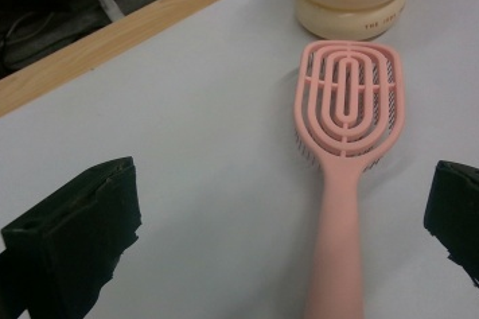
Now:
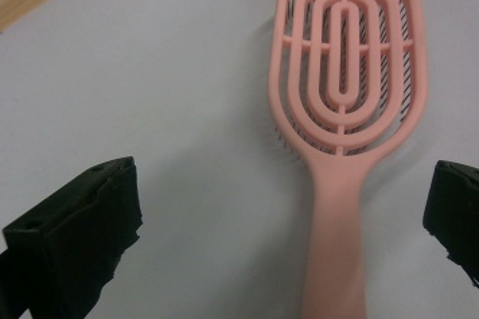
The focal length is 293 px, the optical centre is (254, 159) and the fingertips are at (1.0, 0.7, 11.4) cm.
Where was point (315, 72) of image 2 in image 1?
[327, 101]
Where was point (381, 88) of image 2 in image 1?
[374, 112]
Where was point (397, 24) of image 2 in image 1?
[384, 74]
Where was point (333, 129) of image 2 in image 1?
[338, 139]
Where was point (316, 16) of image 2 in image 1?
[329, 66]
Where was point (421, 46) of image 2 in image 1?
[401, 88]
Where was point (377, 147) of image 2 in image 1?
[370, 151]
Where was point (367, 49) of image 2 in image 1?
[364, 88]
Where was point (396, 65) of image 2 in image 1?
[384, 99]
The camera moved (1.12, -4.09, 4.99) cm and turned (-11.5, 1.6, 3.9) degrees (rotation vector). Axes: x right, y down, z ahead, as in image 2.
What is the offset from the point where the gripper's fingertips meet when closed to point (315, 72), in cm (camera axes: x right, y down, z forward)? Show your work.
Same point in image 1: (327, 101)
Lens distortion: small
Without the rotation = (327, 101) rotated by (11.5, -1.6, -3.9) degrees = (316, 32)
Disparity in y = 32 - 72 = -40 px
Pixels from centre = 32 - 159 = -127 px
Depth = (focal length · move down - pixels from centre · move ahead) / disparity = (293 · (-4.09) - (-127) · 4.99) / (-40) = (-1198.37 - (-633.73)) / (-40) = -564.64 / (-40) = 14.1 cm
Right of the camera = (x - centre x) · depth / focal length = (315 - 254) · 14.1 / 293 = 2.9 cm
Down from the camera = (y - centre y) · depth / focal length = (72 - 159) · 14.1 / 293 = -4.2 cm
From the fingertips = (right, down, depth) - fingertips = (2.9, -4.2, 14.1) - (1.0, 0.7, 11.4) = (1.9, -4.9, 2.7) cm
If I closed now, would that point be between the fingertips? no
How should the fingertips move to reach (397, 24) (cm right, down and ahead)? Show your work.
Same point in image 1: (384, 74)
Lens distortion: small
Without the rotation = (384, 74) rotated by (11.5, -1.6, -3.9) degrees = (377, -3)
Disparity in y = -3 - 24 = -27 px
Pixels from centre = -3 - 159 = -162 px
Depth = (focal length · move down - pixels from centre · move ahead) / disparity = (293 · (-4.09) - (-162) · 4.99) / (-27) = (-1198.37 - (-808.38)) / (-27) = -389.99 / (-27) = 14.4 cm
Right of the camera = (x - centre x) · depth / focal length = (397 - 254) · 14.4 / 293 = 7.0 cm
Down from the camera = (y - centre y) · depth / focal length = (24 - 159) · 14.4 / 293 = -6.6 cm
From the fingertips = (right, down, depth) - fingertips = (7.0, -6.6, 14.4) - (1.0, 0.7, 11.4) = (6.0, -7.3, 3.0) cm
If I closed now, would that point be between the fingertips? no
